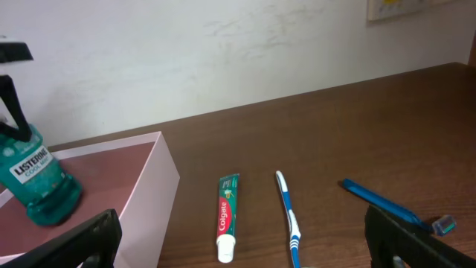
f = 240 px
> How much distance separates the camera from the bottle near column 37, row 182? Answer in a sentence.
From where the picture was taken, the bottle near column 37, row 182 is about 31.5 cm away.
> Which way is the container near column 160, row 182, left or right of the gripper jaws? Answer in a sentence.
With the gripper as reference, the container near column 160, row 182 sits to the left.
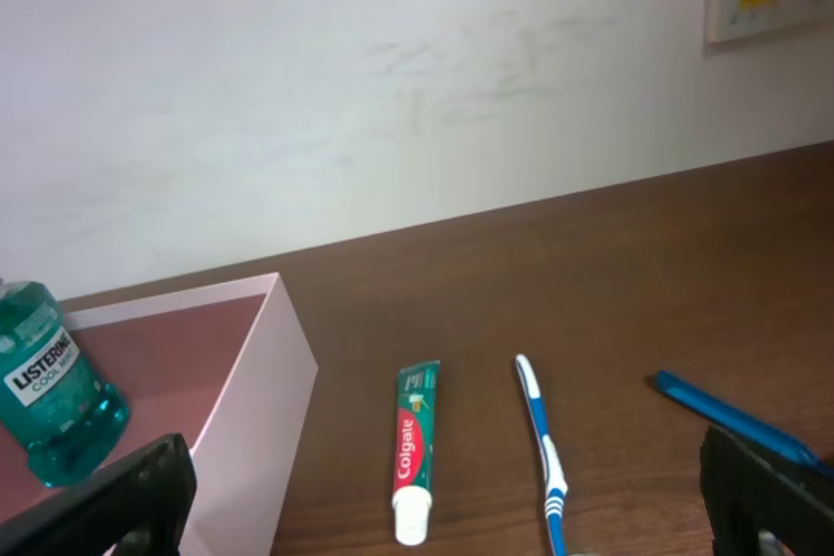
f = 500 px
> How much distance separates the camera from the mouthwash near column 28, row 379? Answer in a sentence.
From where the picture was taken, the mouthwash near column 28, row 379 is about 31.8 cm away.
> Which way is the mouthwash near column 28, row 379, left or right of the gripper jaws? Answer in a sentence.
With the gripper as reference, the mouthwash near column 28, row 379 sits to the left.
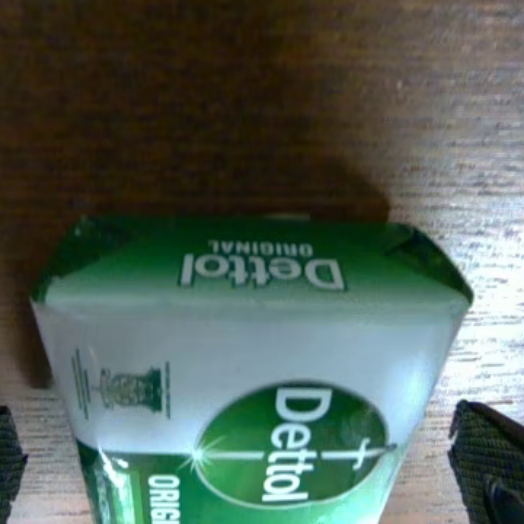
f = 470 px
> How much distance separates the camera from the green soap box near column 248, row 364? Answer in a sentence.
From where the picture was taken, the green soap box is about 6.0 cm away.
